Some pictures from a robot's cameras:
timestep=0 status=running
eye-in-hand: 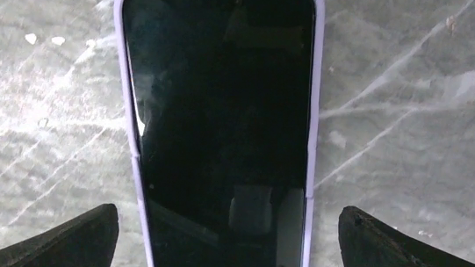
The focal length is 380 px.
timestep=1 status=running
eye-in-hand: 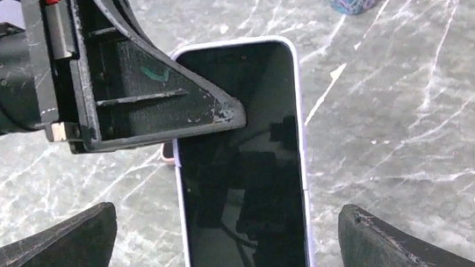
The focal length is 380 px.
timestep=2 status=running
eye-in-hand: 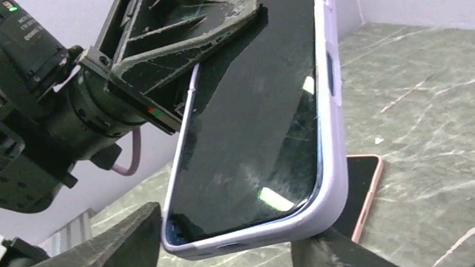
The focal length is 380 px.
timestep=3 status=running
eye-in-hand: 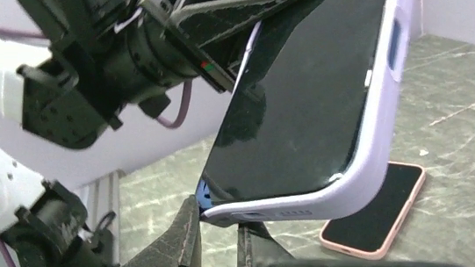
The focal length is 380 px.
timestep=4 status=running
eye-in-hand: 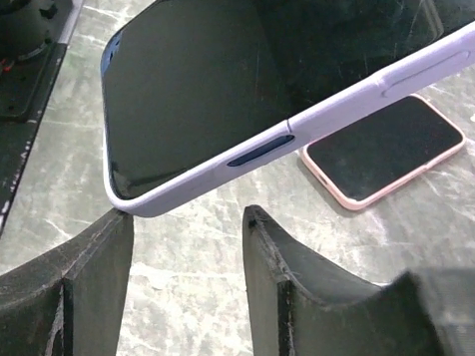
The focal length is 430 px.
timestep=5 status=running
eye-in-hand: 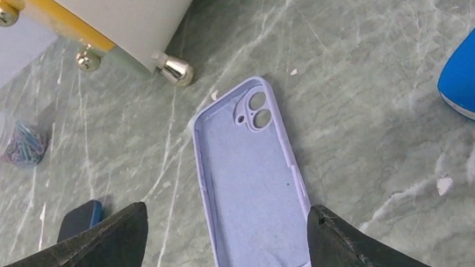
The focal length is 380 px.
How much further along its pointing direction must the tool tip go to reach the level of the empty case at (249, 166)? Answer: Around 10 cm to go.
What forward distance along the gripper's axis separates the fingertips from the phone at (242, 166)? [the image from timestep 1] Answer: 6 cm more.
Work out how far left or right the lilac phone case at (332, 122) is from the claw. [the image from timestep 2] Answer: 3 cm right or so.
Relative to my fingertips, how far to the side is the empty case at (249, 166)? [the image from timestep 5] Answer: Around 1 cm right.
